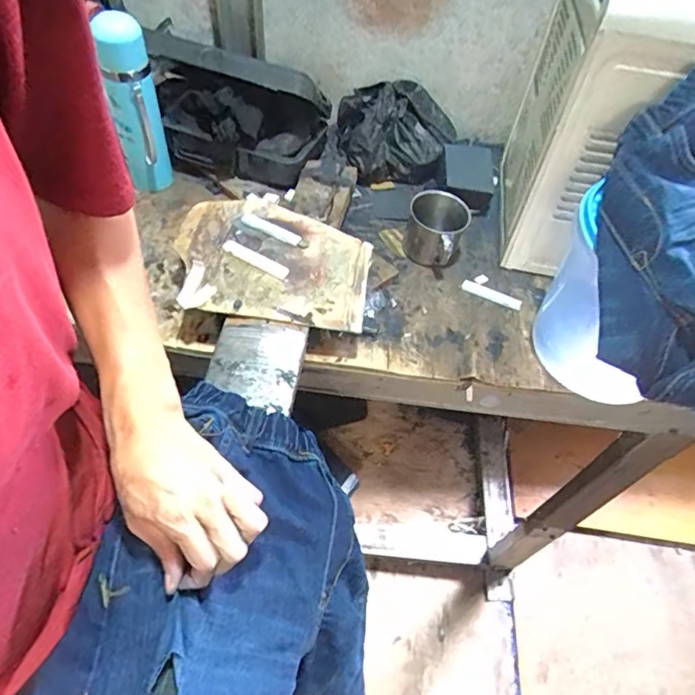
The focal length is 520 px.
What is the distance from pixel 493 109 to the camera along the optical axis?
91.1 cm

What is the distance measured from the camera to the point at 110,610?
0.407 m

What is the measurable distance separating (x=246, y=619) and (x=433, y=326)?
41.4 centimetres

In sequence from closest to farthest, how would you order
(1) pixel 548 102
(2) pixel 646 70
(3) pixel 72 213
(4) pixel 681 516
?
(3) pixel 72 213, (2) pixel 646 70, (1) pixel 548 102, (4) pixel 681 516

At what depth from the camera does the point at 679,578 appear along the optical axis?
54.26 inches

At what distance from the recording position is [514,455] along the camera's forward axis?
1.415m

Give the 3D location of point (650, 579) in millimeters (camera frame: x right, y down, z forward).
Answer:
(793, 606, 1357)

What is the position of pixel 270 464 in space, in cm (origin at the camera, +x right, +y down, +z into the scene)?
(-7.1, 10.9, 48.2)

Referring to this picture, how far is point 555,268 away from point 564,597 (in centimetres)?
96.4

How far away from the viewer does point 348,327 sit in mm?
615

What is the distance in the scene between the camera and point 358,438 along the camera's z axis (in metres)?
1.470

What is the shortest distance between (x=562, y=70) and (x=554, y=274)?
0.267 metres

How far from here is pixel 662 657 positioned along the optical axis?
126.5 centimetres

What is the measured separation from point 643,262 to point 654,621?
1257 mm

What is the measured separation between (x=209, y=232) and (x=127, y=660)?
47.5 centimetres

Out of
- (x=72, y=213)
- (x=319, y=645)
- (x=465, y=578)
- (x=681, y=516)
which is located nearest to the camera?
(x=72, y=213)

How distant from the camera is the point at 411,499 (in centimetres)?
139.3

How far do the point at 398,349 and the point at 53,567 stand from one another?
0.423 metres

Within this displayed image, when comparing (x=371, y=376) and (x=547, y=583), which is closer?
(x=371, y=376)

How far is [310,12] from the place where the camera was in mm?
878

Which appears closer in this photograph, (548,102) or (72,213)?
(72,213)

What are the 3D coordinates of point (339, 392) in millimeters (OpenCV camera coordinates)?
(-12, 61, 705)

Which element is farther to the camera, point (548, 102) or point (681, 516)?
point (681, 516)
